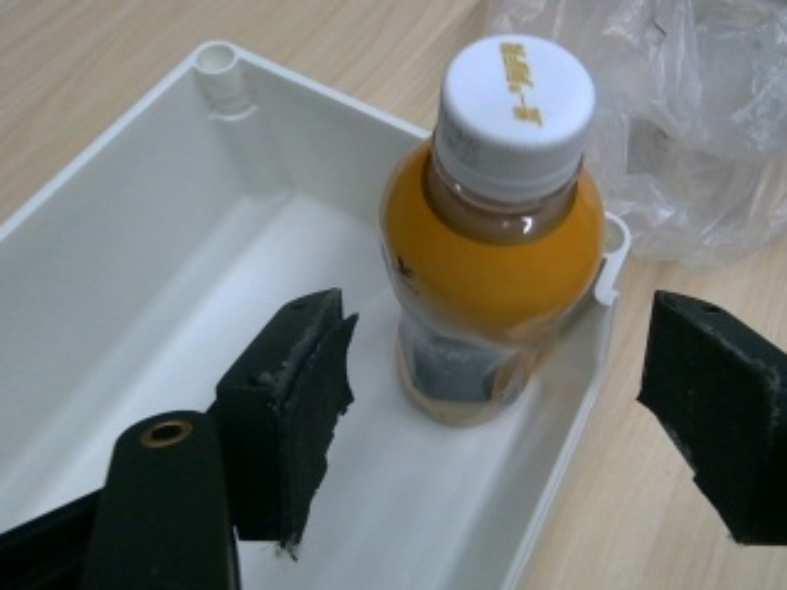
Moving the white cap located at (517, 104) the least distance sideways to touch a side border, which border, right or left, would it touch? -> Right
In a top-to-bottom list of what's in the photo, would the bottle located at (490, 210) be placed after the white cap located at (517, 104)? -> Yes
